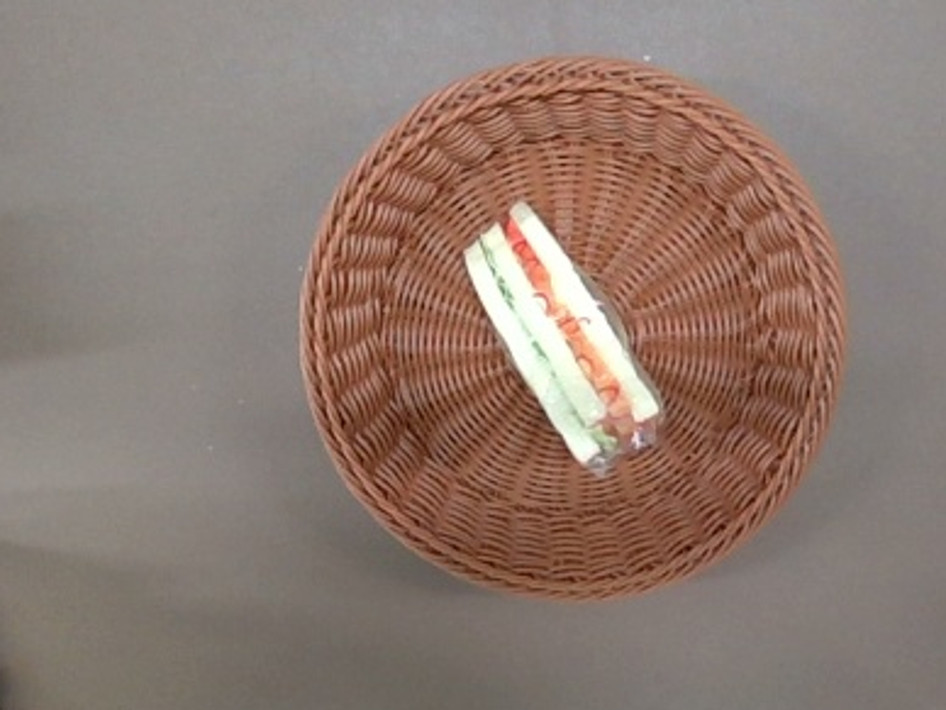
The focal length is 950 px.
[request] how wide the basket seen at (x=413, y=501) is?
A. 15 centimeters
B. 29 centimeters
C. 113 centimeters
D. 57 centimeters
[reply] B
[request] Measure how far the basket seen at (x=413, y=501) and the sandwich seen at (x=564, y=337) are from each other.
A. 25 centimeters
B. 14 centimeters
[reply] B
